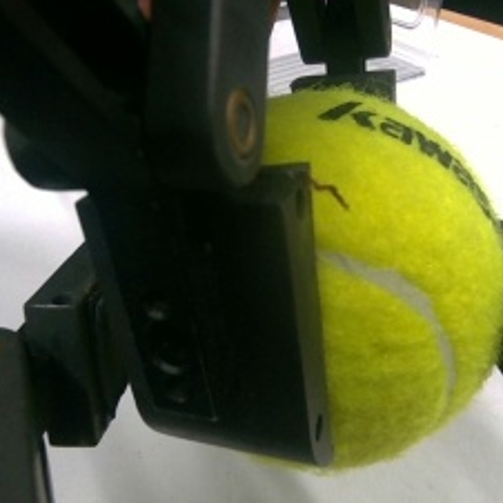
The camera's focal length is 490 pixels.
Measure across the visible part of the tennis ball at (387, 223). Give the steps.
Real size ≈ 4.4 cm
Edge pixels: (361, 95), (431, 430)
Apparent size = √((431 − 361)² + (430 − 95)²) = 342 px
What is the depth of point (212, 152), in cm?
3.9
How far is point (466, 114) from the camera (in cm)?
32.1
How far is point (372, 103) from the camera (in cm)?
6.5
